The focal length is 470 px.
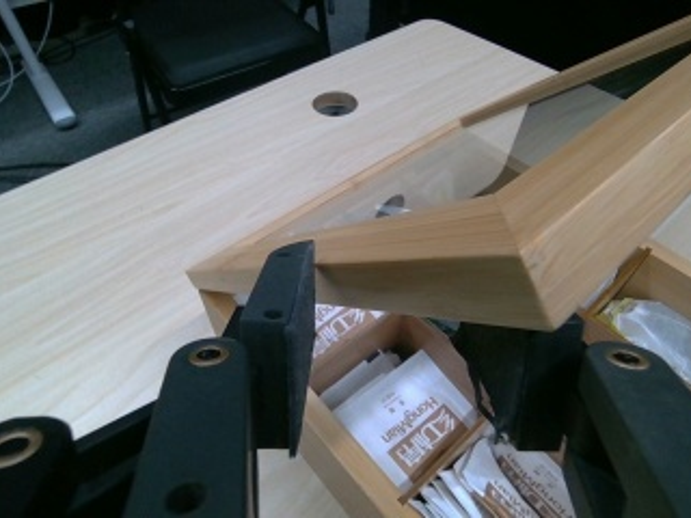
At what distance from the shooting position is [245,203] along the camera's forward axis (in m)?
0.409

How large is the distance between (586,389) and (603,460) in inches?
0.42

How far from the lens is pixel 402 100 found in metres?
0.515

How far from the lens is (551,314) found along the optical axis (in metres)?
0.074

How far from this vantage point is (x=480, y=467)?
0.217 metres

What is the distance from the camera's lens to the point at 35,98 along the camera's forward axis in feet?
5.460

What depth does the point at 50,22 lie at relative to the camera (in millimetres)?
1798

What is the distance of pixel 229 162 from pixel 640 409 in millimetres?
428

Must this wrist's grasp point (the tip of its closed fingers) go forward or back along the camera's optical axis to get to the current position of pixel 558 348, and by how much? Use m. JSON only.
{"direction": "back", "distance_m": 0.036}

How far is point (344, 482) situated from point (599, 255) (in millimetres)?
175

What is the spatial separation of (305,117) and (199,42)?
27.64 inches

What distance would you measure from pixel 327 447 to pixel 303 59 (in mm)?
1052

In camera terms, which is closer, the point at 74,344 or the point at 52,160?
the point at 74,344

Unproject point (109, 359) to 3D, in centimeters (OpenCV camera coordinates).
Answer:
(-15.7, 6.7, 31.3)

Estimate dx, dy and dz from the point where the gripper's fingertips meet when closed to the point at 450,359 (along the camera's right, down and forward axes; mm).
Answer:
(43, 45, 129)

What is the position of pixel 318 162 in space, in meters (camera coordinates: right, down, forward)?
(-0.025, -0.091, 0.446)

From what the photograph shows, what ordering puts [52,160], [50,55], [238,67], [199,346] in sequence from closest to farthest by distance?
[199,346] → [238,67] → [52,160] → [50,55]

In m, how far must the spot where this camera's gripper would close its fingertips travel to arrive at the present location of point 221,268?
0.130

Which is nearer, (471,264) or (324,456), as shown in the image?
(471,264)

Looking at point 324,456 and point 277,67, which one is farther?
point 277,67

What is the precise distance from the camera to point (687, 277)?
0.264m

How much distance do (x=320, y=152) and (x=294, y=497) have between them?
309mm

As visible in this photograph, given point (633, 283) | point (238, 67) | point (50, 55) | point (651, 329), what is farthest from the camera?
point (50, 55)

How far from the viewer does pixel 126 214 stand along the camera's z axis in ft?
1.318

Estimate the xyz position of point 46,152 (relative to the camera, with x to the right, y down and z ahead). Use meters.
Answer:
(-0.935, -0.334, 1.469)

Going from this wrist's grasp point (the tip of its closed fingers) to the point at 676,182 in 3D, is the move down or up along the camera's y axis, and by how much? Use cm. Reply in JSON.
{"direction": "up", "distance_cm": 2.3}

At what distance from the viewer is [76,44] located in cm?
192.9
